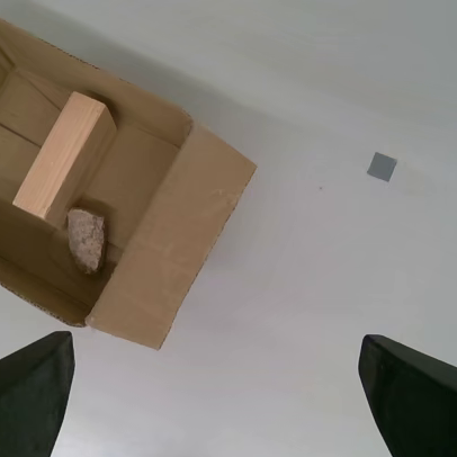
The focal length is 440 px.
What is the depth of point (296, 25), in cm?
47.6
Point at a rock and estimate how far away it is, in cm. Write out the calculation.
Pixel: (86, 227)
Edge pixels: (86, 211), (86, 272)
Span in pixels = 272 - 211 = 61 px
Actual span ≈ 6.2 cm
Depth = focal length * actual span / span in pixels = 440 * 6.2 / 61 = 44.7 cm
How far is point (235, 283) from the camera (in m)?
0.47
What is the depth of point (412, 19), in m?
0.47
